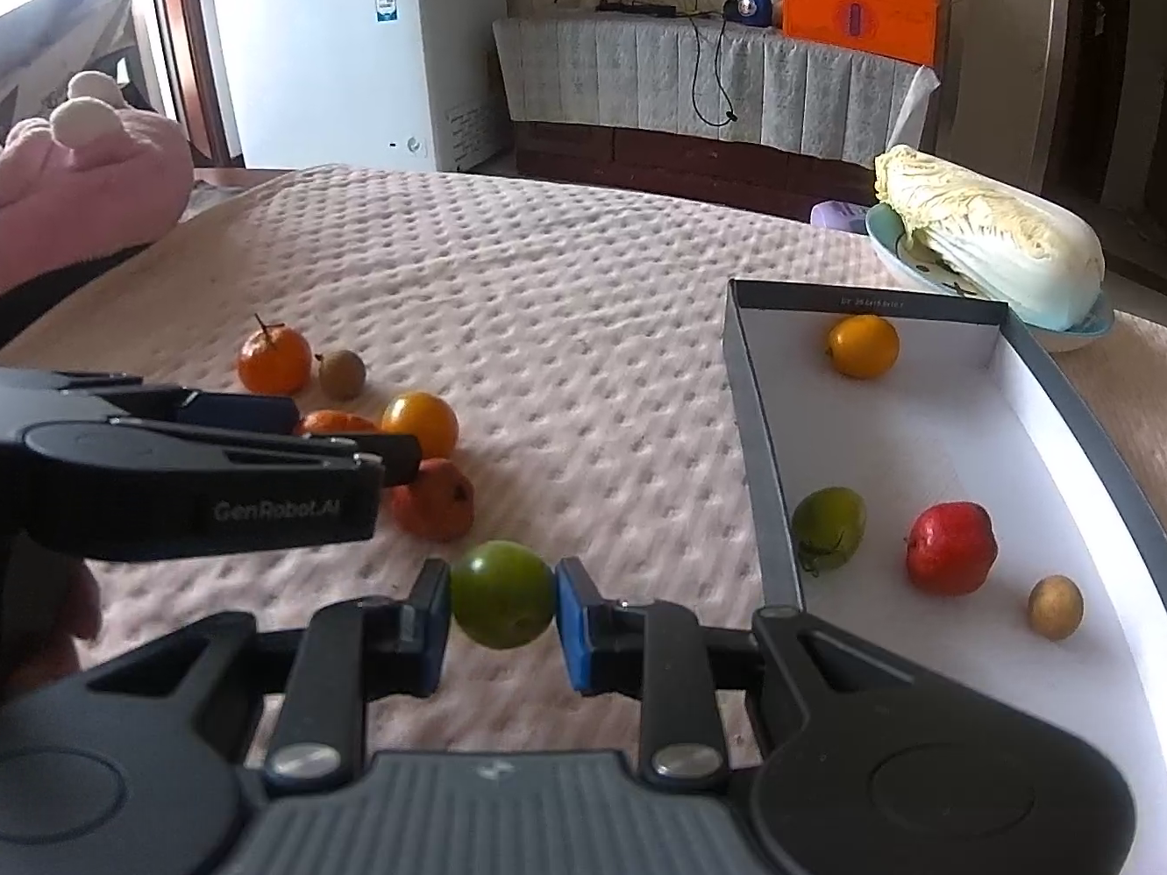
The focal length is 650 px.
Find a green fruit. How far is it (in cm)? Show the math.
Location: (500, 586)
Edges: (503, 541), (503, 649)
Apparent span = 649 - 541 = 108 px
Actual span ~ 2.3 cm
Distance = focal length * actual span / apparent span = 650 * 2.3 / 108 = 13.8 cm
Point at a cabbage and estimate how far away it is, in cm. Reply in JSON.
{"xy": [1026, 249], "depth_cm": 29.6}
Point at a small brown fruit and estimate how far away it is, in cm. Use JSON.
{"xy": [339, 367], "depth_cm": 31.2}
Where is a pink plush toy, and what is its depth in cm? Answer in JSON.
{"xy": [91, 181], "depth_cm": 42.7}
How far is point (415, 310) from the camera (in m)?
0.385
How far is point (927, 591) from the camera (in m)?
0.198
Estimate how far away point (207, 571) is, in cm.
23.7
